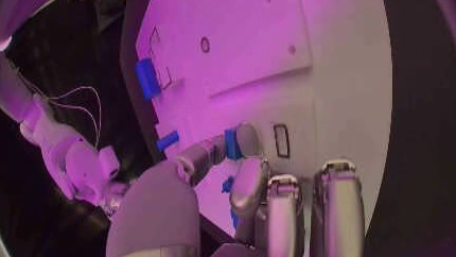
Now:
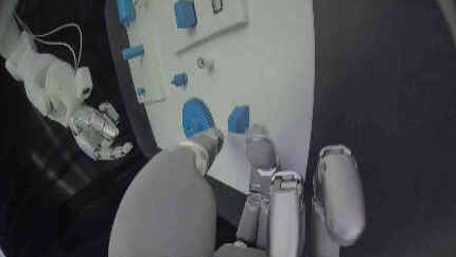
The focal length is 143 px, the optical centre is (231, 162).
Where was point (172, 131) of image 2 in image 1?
[214, 208]
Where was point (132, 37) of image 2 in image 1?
[158, 108]
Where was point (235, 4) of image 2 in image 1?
[306, 156]
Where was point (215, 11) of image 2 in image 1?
[280, 152]
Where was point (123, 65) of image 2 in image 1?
[148, 123]
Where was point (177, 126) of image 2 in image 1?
[221, 208]
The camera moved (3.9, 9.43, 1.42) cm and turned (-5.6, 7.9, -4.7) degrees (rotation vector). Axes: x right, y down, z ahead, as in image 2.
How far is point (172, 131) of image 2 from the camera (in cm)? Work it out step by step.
Same point in image 1: (214, 208)
Lens distortion: too large to triangulate
Estimated depth ~ 27.6 cm
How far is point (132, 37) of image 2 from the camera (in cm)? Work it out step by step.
Same point in image 1: (158, 108)
Lens distortion: too large to triangulate
Estimated depth ~ 23.6 cm
